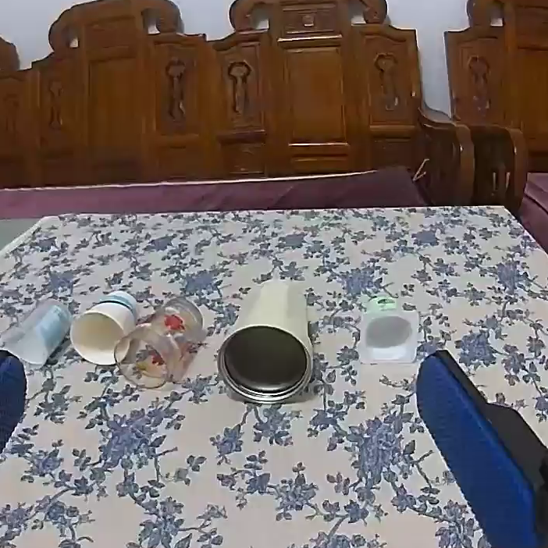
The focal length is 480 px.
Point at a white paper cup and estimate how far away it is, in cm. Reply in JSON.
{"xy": [104, 325], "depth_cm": 52.8}
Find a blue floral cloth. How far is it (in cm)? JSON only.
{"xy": [190, 536], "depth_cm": 31.6}
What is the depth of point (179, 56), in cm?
159.9
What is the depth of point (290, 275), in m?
0.700
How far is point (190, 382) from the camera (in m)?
0.498
